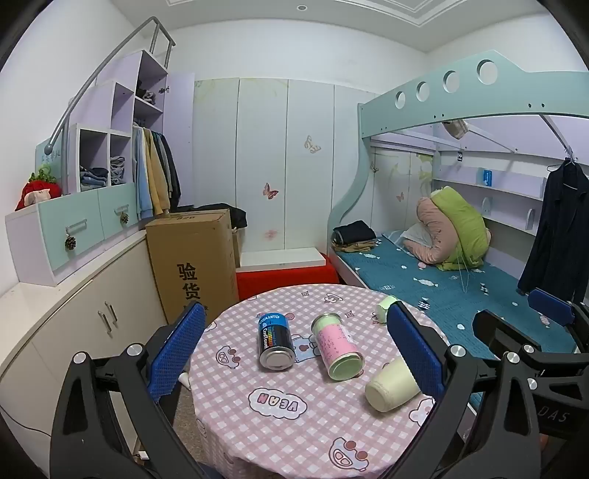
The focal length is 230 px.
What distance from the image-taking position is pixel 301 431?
25.0 cm

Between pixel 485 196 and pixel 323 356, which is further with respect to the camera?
pixel 485 196

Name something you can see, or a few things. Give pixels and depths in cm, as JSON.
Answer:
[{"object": "cup", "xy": [392, 385], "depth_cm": 26.0}]

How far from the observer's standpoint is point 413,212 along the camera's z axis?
2082mm

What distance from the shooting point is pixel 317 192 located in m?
1.886

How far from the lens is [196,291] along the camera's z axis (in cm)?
117.5

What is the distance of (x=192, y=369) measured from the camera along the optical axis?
0.361 metres

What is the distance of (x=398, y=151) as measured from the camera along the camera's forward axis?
187.1cm

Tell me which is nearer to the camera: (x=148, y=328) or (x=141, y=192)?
(x=148, y=328)

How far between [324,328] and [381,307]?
17.3 cm

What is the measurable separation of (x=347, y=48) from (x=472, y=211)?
181.5 cm

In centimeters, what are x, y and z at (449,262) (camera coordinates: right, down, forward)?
(112.5, 16.6, 136.6)

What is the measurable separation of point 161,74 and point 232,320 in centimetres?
192.0

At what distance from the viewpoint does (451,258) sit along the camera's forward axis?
1.347 m

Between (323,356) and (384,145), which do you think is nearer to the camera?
(323,356)

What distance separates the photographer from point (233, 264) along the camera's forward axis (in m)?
1.402

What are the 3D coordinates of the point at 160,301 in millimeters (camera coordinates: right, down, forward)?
(-814, 376, 1173)

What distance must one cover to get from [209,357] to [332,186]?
1.720 meters
